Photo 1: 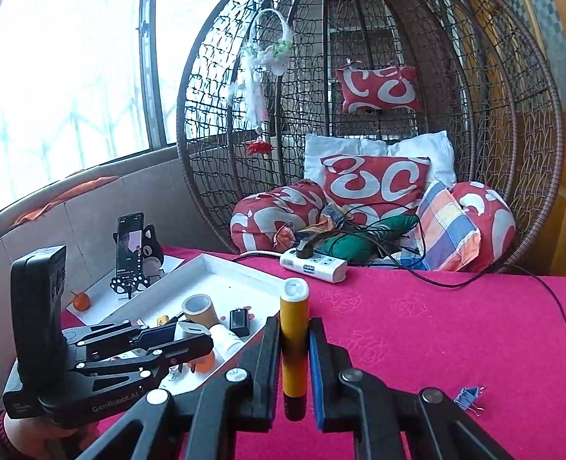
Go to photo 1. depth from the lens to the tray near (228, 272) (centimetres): 51.0
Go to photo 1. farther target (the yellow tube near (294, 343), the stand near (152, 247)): stand
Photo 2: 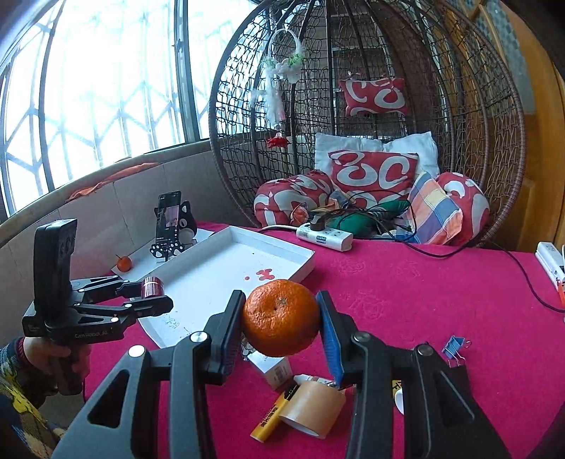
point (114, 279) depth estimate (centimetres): 21.6
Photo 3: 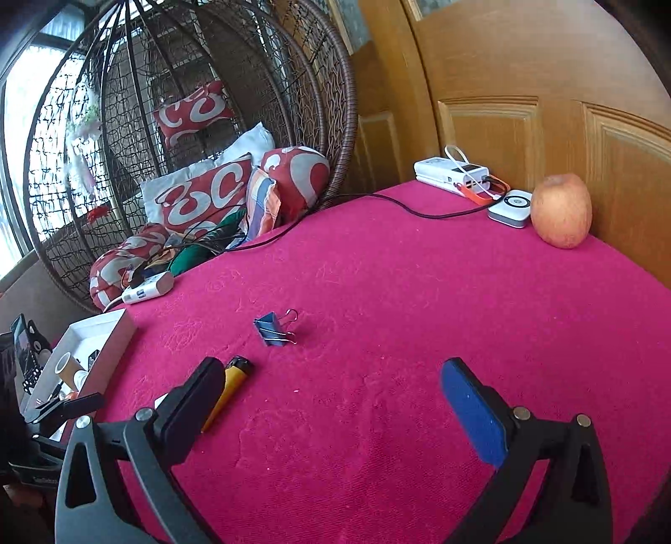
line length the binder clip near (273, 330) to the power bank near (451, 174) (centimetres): 37.0
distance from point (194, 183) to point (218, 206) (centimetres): 14.3
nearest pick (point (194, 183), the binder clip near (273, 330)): binder clip near (273, 330)
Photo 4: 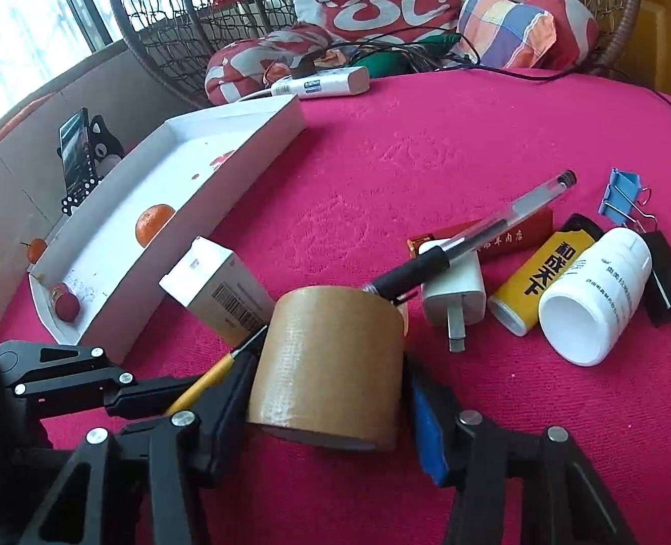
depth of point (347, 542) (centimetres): 8.5
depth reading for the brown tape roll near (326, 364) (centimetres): 8.8
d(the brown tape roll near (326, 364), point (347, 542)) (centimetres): 7.5
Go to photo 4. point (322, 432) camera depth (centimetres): 7.9
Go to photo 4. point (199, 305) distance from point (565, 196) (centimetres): 21.4
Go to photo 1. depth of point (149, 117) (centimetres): 82.0
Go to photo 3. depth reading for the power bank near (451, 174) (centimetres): 37.3
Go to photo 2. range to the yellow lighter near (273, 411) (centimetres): 17.7
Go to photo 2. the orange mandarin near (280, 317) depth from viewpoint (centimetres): 9.4
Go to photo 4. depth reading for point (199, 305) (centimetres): 12.3
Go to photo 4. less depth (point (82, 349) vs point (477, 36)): point (82, 349)
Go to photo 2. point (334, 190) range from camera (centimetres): 84.5
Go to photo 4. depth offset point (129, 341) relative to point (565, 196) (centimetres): 2.6
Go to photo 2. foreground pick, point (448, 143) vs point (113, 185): point (113, 185)
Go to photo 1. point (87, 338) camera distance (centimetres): 17.0
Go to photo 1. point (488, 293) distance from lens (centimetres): 34.2
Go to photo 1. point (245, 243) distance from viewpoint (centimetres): 61.8
